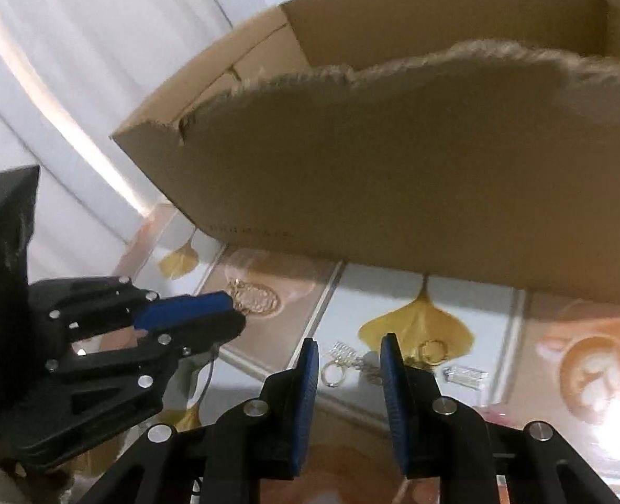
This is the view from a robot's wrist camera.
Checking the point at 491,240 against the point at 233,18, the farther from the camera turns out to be the point at 233,18.
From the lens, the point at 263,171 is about 12.9 centimetres away.
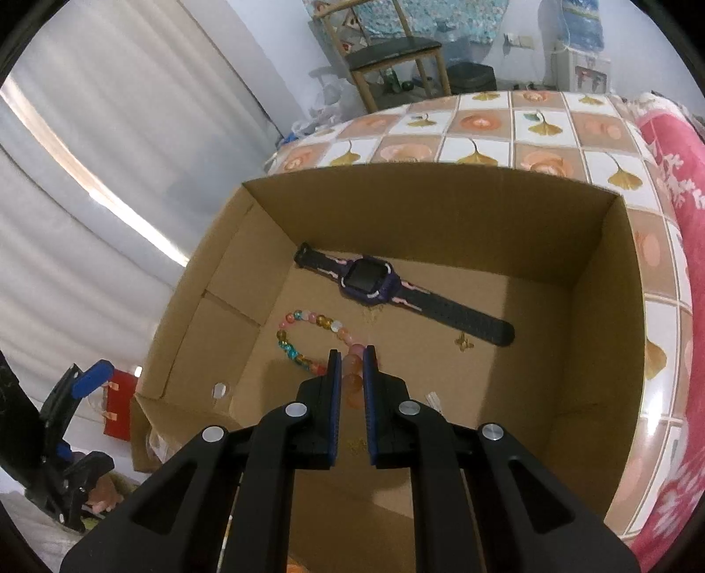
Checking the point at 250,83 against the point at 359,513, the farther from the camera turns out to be the point at 250,83.
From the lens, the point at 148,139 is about 83.4 centimetres away.
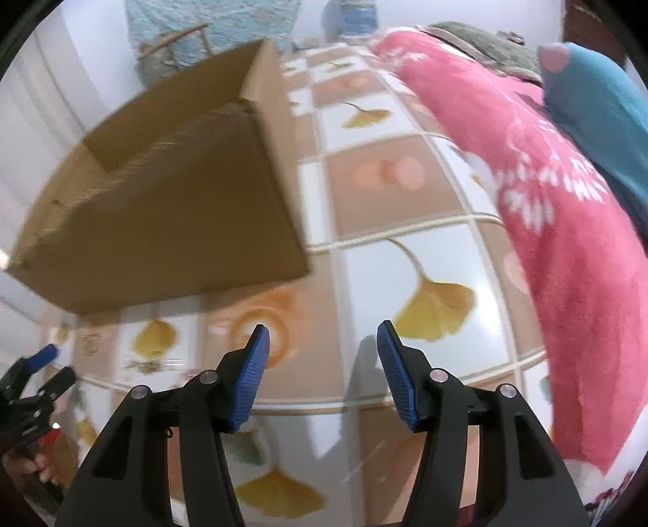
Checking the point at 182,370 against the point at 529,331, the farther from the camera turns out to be the point at 182,370.
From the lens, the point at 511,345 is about 10.6 centimetres away.
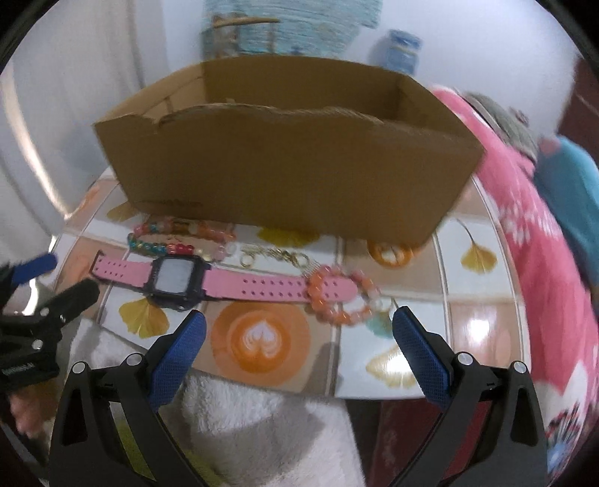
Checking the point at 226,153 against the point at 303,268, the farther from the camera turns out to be the point at 303,268.
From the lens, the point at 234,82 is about 28.6 centimetres away.
